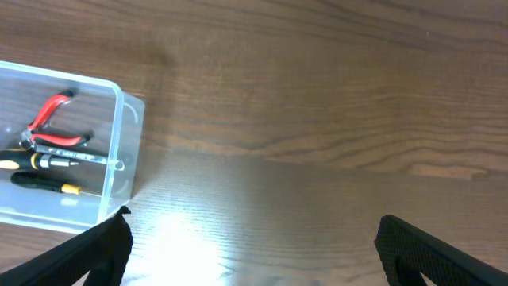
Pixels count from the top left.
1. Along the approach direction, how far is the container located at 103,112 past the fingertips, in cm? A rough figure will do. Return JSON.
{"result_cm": 31}
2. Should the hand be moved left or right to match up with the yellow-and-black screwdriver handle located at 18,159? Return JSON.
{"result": "left"}
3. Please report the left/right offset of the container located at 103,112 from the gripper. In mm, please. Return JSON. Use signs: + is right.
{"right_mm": -232}
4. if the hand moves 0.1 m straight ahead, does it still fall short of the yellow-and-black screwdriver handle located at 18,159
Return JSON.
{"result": true}
